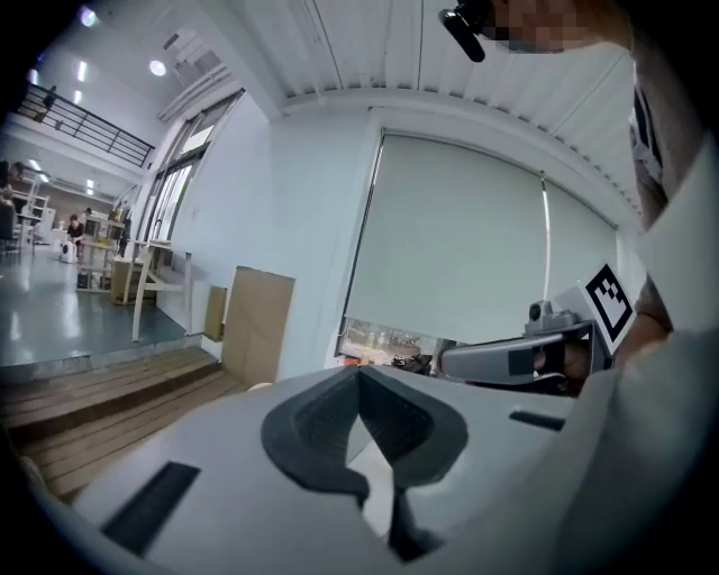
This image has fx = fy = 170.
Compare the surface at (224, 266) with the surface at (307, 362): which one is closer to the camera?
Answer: Of the surface at (224, 266) and the surface at (307, 362), the camera is closer to the surface at (307, 362).
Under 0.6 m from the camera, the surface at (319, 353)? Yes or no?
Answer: No.
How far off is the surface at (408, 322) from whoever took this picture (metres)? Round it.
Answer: Seen from the camera, the surface at (408, 322) lies at a depth of 1.3 m.
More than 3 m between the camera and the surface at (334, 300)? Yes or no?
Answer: No.
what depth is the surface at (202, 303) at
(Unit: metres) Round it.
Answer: The distance from the camera to the surface at (202, 303) is 1.2 m.
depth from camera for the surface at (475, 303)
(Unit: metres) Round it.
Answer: Measured from the camera, the surface at (475, 303) is 1.2 m away.
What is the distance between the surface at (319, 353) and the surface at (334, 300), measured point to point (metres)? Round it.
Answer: The direct distance between the surface at (319, 353) and the surface at (334, 300) works out to 0.4 m.
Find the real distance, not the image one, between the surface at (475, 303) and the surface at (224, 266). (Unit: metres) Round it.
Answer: Straight-line distance, the surface at (475, 303) to the surface at (224, 266): 2.2 m.
